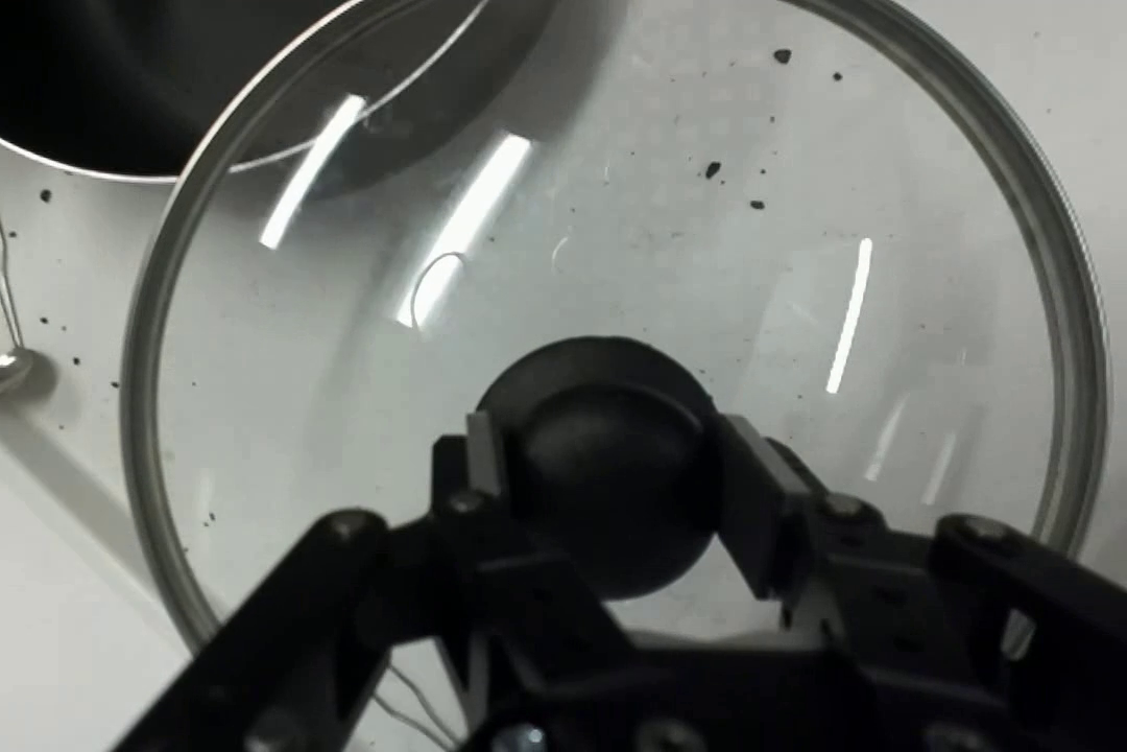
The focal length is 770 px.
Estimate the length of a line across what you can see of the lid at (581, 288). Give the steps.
Physical size: about 24.7 cm
Edge pixels: (127, 338), (1078, 235)
Size in pixels = sqrt((1078 - 127)^2 + (338 - 235)^2) = 957 px
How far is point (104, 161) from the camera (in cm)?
27.3
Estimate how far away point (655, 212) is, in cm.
30.2
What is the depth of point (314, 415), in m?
0.338
